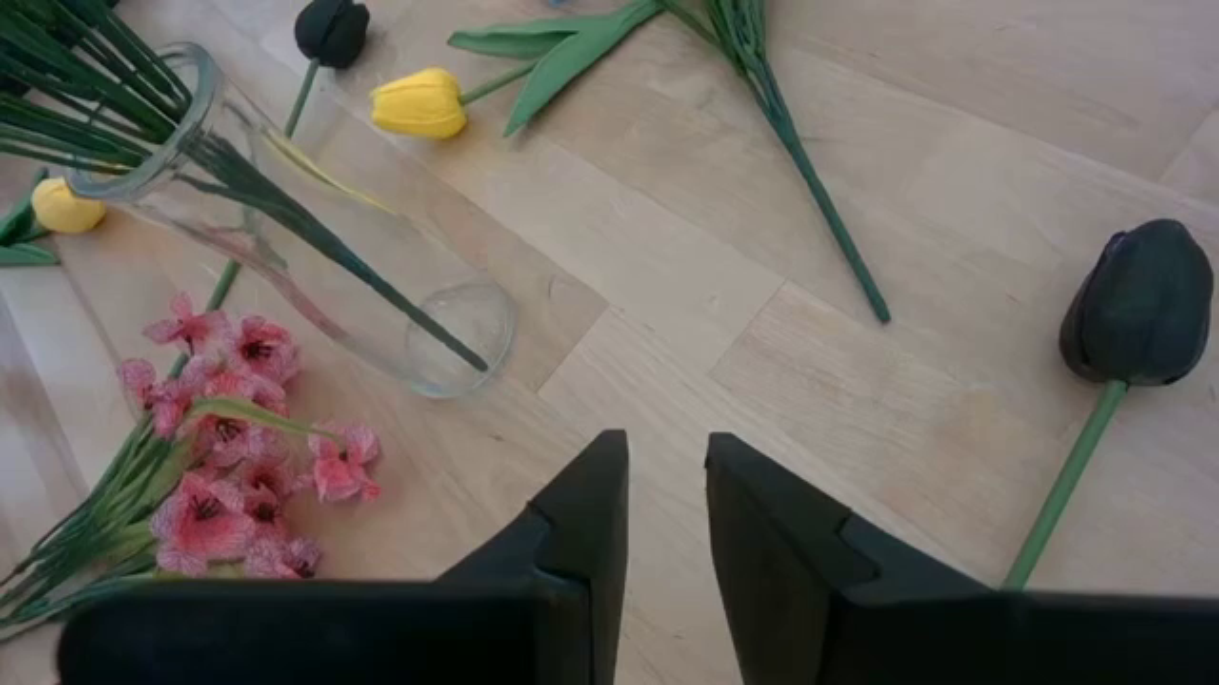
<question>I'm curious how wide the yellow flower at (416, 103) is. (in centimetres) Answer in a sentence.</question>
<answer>The breadth of the yellow flower at (416, 103) is about 2.7 cm.</answer>
